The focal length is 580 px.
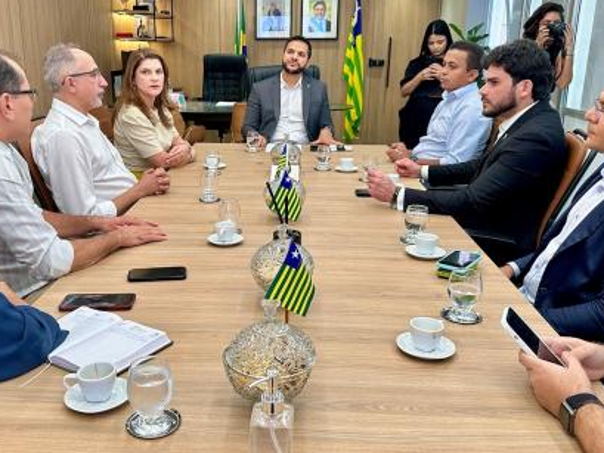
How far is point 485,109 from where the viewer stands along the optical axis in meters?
2.88

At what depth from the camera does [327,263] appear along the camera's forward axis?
1.80 m

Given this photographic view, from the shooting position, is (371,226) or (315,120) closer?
(371,226)

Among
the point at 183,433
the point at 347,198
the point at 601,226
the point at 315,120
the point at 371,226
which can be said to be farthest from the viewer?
the point at 315,120

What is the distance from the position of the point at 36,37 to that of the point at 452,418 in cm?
505

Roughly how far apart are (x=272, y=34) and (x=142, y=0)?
190cm

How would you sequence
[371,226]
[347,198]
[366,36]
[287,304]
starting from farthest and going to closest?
1. [366,36]
2. [347,198]
3. [371,226]
4. [287,304]

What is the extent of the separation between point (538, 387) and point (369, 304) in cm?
49

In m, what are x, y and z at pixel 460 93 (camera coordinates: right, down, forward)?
(1.00, -0.85, 3.80)

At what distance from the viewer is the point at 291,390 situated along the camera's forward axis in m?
1.05

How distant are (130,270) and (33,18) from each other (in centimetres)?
413

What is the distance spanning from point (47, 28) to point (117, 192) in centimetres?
310

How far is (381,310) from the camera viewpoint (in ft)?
4.87

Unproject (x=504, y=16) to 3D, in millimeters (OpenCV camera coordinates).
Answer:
(2125, -2214, 6339)

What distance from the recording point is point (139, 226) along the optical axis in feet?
6.58

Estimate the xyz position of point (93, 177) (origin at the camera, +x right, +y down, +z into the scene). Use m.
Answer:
(-1.05, -0.25, 2.86)

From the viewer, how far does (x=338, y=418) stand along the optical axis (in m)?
1.04

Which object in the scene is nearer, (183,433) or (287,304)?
(183,433)

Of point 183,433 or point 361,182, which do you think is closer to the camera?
point 183,433

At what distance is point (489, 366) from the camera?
124 cm

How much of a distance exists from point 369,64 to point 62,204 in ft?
22.6

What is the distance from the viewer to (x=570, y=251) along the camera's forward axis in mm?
1825

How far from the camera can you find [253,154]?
3792mm
